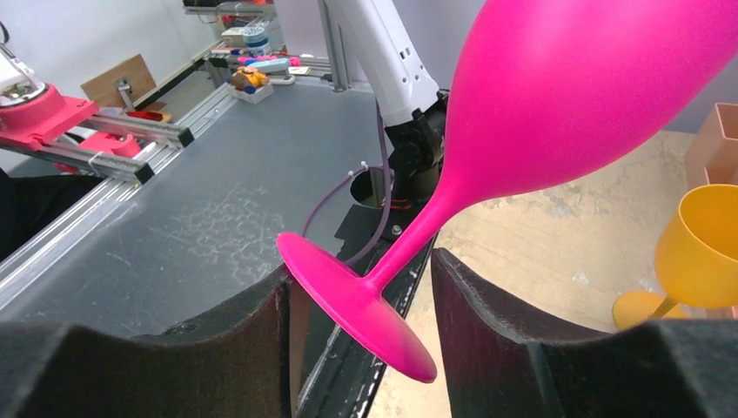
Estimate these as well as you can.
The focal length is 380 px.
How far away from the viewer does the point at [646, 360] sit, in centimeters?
3.4
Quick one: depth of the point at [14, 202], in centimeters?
74.4
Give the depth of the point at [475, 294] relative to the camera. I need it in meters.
0.094
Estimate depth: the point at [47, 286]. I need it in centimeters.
51.9
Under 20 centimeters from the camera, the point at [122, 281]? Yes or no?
No
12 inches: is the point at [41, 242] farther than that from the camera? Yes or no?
Yes
